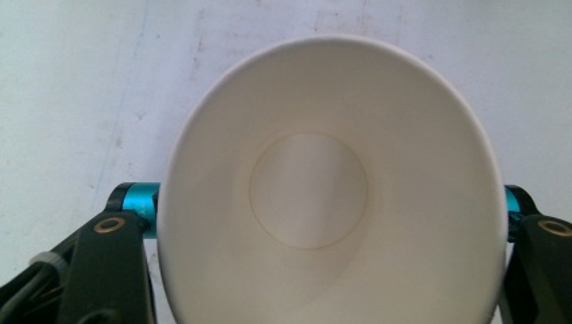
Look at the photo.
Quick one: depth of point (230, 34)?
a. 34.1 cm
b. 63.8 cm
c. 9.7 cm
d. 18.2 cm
d
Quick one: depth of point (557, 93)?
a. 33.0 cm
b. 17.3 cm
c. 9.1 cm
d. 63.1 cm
b
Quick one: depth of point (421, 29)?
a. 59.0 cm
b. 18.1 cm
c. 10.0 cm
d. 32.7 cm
b
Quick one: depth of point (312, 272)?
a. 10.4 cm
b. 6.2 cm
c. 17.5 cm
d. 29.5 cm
a
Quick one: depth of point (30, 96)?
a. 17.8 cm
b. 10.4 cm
a
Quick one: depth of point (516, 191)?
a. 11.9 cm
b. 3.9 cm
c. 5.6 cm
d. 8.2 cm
d
